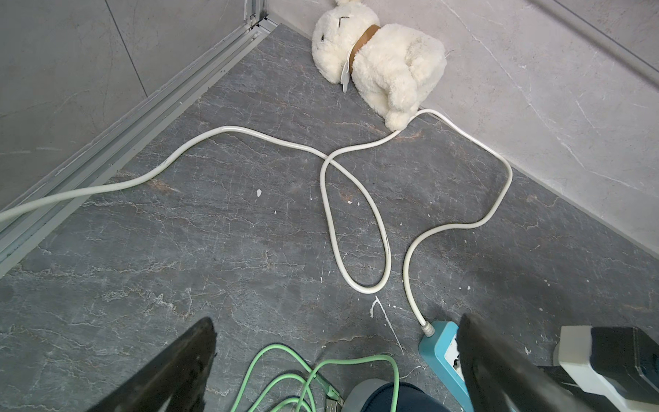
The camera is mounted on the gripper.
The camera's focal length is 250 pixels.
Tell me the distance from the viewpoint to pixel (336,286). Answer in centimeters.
Its depth is about 32 centimeters.

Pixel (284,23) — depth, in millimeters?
It's roughly 506 millimeters from the lens.

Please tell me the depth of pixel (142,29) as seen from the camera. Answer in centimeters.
It's roughly 33 centimeters from the lens.

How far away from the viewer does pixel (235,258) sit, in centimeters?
I'd estimate 29 centimeters.

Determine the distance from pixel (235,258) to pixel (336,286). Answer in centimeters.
That's roughly 13 centimeters.

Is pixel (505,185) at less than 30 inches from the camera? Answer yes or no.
Yes

